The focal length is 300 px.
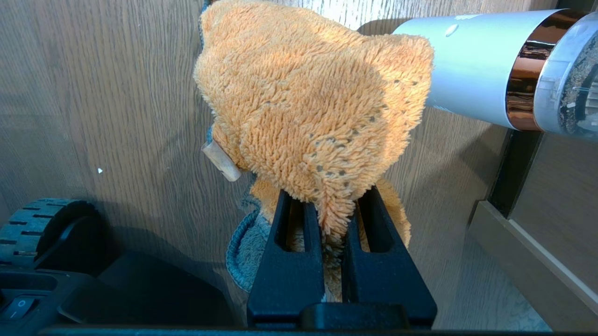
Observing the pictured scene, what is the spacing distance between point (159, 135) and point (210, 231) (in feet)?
0.575

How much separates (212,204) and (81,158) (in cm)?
20.1

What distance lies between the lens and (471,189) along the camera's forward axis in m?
0.471

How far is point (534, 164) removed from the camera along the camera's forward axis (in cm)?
37.8

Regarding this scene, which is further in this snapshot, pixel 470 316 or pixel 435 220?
pixel 470 316

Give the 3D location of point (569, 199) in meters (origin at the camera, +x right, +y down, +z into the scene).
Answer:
(0.315, 0.038, 0.327)

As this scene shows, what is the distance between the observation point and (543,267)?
0.341 meters

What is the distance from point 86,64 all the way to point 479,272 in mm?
726

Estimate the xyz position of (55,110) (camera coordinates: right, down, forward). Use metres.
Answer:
(-0.329, -0.078, 0.403)

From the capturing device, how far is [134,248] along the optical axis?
0.501 meters

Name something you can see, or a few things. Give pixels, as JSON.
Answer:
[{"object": "cloth", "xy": [309, 107]}]

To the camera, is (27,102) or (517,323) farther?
(517,323)

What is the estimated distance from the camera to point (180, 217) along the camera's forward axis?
18.76 inches

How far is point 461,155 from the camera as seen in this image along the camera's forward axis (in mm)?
445

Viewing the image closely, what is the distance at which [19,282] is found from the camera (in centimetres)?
29.8

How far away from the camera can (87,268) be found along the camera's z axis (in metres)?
0.423

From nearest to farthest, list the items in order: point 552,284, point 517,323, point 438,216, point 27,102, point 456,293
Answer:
point 552,284 → point 27,102 → point 438,216 → point 456,293 → point 517,323

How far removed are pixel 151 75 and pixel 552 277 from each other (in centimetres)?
54.8
